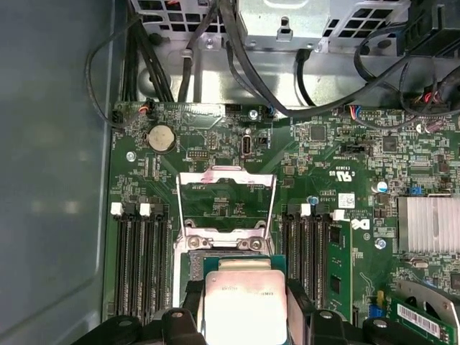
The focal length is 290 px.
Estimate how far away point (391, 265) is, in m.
0.218
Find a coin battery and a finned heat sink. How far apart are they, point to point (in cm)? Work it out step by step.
Coin battery: at (161, 137), depth ≈ 21.8 cm
Finned heat sink: at (432, 223), depth ≈ 21.1 cm
Difference in the image plane ≈ 21.3 cm
Depth difference = 21.8 - 21.1 = 0.7 cm
Total distance = √(difference in the image plane² + depth difference²) = √(21.3² + 0.7²) = 21.3 cm
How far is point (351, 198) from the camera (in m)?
0.222
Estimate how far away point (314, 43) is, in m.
0.154
